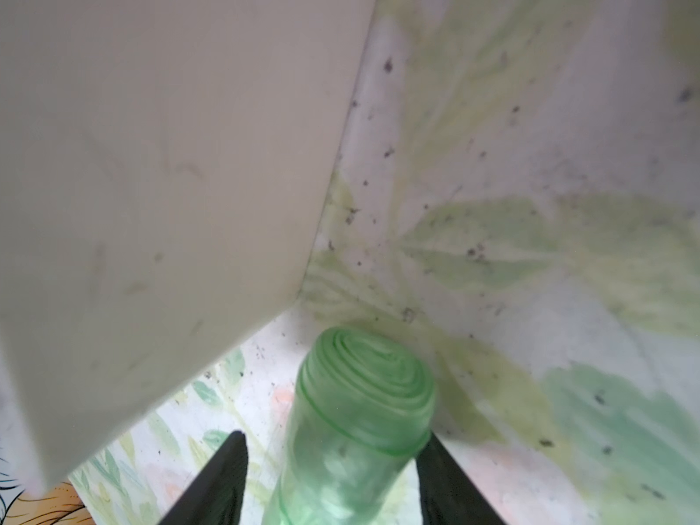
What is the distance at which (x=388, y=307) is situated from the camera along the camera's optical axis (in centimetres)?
9.4

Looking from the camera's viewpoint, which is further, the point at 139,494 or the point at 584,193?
the point at 139,494

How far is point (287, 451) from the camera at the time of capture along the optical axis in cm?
9.0

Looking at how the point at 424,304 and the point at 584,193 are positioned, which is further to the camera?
the point at 424,304

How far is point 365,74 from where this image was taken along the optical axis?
0.08 metres

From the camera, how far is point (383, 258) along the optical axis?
0.09m

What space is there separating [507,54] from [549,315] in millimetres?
57

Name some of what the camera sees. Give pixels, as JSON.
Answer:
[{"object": "green roll", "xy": [362, 399]}]

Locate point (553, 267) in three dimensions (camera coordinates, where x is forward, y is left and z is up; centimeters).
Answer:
(7.4, -4.9, -0.1)

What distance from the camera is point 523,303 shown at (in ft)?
0.26

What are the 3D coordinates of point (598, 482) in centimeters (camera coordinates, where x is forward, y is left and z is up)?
(8.4, -6.9, -5.7)

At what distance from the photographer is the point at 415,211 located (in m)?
0.08

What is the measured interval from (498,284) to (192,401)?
0.17m

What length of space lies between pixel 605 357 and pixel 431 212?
0.175 feet

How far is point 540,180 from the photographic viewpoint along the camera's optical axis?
0.07m

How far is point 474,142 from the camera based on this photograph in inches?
2.88

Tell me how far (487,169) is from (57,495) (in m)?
0.61

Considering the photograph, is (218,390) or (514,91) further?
(218,390)
